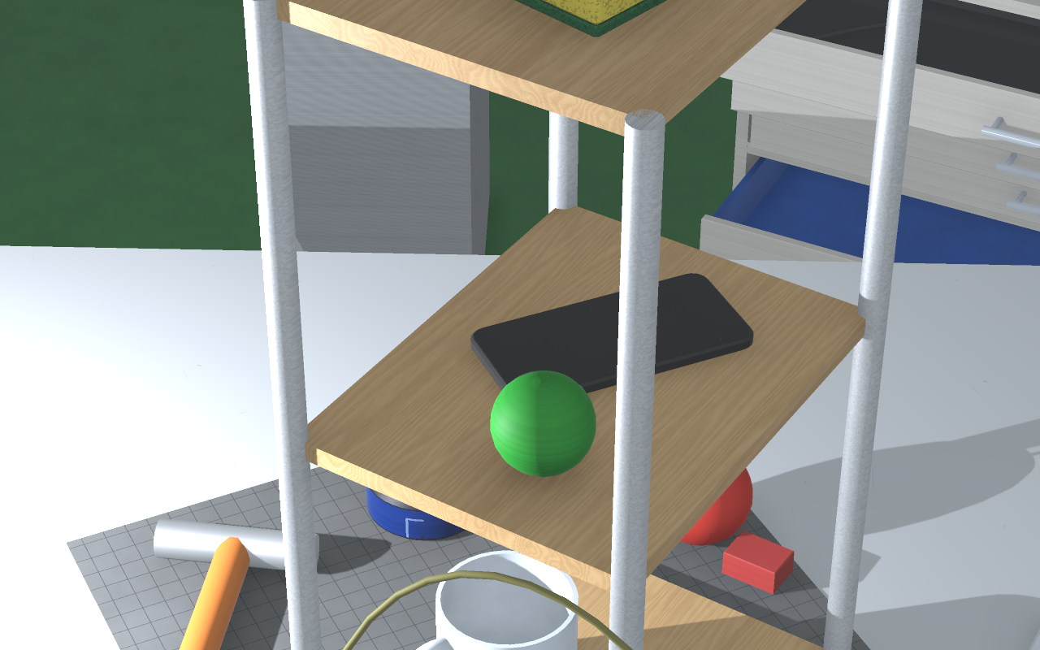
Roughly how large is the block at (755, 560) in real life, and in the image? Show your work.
Physical span ≈ 4.5 cm
Edges: (727, 549), (789, 575)
Apparent span = √((789 - 727)² + (575 - 549)²) = 67 px
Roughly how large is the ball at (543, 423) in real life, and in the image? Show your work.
Physical span ≈ 5.6 cm
Edges: (543, 370), (543, 476)
Apparent span = 476 - 370 = 106 px
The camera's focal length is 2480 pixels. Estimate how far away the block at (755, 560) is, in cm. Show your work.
Distance from the camera = focal length × physical span / apparent span = 2480 × 4.5 / 67 = 166.6 cm
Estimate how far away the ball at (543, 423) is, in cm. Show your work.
Distance from the camera = focal length × physical span / apparent span = 2480 × 5.6 / 106 = 131.0 cm
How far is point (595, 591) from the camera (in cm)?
166.5
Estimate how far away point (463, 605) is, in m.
1.578
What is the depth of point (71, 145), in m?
3.512
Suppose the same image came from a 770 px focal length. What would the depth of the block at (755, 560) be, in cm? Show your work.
Distance from the camera = focal length × physical span / apparent span = 770 × 4.5 / 67 = 51.7 cm
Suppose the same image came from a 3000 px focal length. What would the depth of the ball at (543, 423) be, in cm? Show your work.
Distance from the camera = focal length × physical span / apparent span = 3000 × 5.6 / 106 = 158.5 cm
